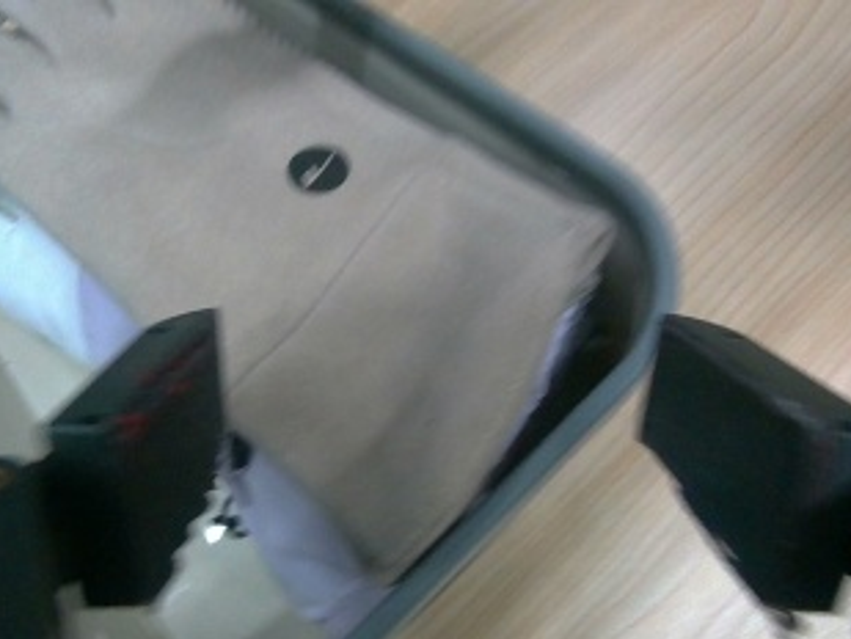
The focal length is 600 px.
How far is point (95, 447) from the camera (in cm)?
6.4
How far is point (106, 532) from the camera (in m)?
0.066
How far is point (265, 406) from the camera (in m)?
0.128
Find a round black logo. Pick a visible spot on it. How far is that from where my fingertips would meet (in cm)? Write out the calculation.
Where the fingertips would meet: at (431, 370), depth ~ 11.4 cm
Round black logo: at (318, 169), depth ~ 14.6 cm
Ahead = object depth - fingertip depth = 14.6 - 11.4 = 3.2 cm
Right of the fingertips ~ -2.5 cm
Down from the fingertips ~ -4.7 cm
Total distance = sqrt(ahead**2 + right**2 + down**2) = sqrt(3.2**2 + (-2.5)**2 + (-4.7)**2) = 6.2 cm
